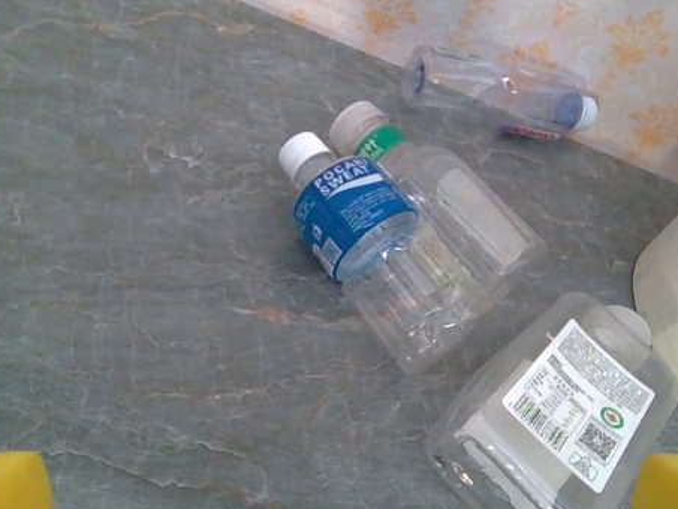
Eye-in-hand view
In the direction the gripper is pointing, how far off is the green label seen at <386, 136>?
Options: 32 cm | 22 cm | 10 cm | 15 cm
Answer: 32 cm
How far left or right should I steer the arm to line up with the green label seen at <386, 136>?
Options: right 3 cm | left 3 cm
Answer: right 3 cm
